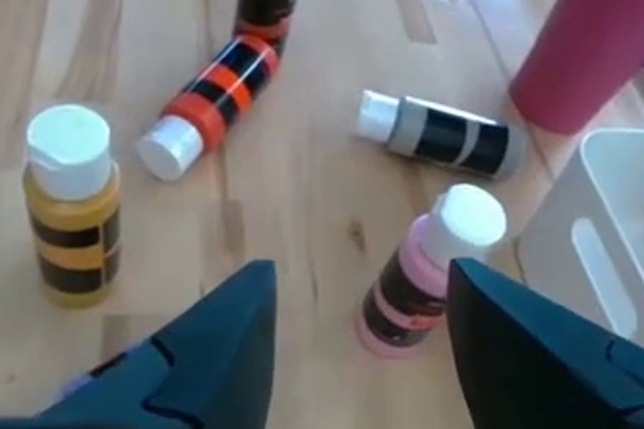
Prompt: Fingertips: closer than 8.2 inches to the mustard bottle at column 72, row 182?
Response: Yes

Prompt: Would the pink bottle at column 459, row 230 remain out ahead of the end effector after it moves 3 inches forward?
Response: Yes

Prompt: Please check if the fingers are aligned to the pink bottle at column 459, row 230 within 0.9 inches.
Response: No

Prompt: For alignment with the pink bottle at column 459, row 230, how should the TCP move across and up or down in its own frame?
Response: 1.6 inches to the right, then 1.6 inches down

